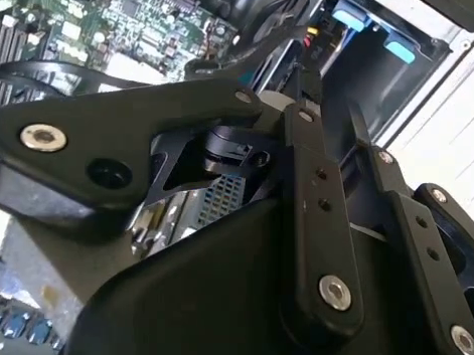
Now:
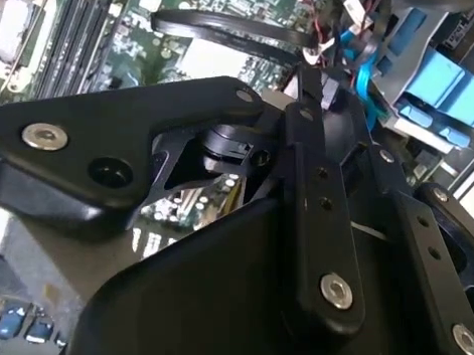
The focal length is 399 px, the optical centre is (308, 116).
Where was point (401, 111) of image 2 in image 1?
hidden
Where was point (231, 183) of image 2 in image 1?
hidden
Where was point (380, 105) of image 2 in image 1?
hidden
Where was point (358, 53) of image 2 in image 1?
hidden
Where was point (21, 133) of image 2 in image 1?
on the gripper
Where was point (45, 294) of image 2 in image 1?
on the gripper
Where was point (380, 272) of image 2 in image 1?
on the gripper
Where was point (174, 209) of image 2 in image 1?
hidden
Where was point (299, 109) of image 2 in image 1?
on the gripper
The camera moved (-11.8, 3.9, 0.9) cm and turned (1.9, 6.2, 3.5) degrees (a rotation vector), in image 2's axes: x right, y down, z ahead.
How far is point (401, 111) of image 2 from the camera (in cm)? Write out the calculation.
Same point in image 1: hidden, so can't triangulate
Depth ~ 22.4 cm
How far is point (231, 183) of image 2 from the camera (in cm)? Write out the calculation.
Same point in image 1: hidden, so can't triangulate
Depth ~ 38.7 cm
